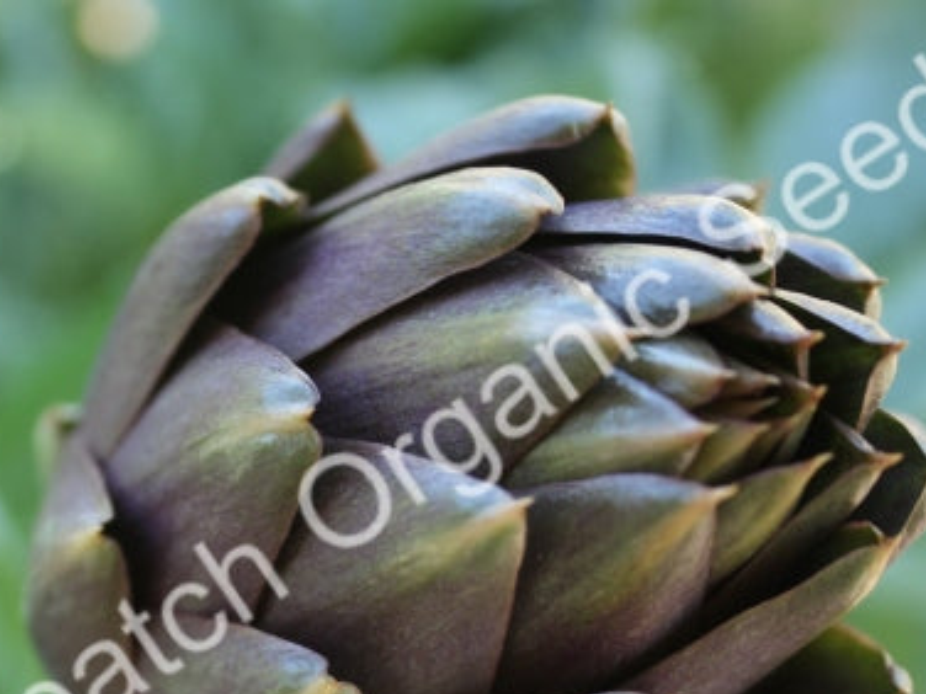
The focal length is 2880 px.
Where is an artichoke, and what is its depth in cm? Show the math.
Position in the image: (471, 525)
Edge pixels: (43, 658), (885, 385)
Size in the image = √((885 − 43)² + (658 − 385)²) = 885 px
Actual size ≈ 9.5 cm
Depth = focal length × actual size / size in the image = 2880 × 9.5 / 885 = 30.9 cm
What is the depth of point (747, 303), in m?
0.30
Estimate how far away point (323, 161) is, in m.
0.34
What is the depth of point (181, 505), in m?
0.32
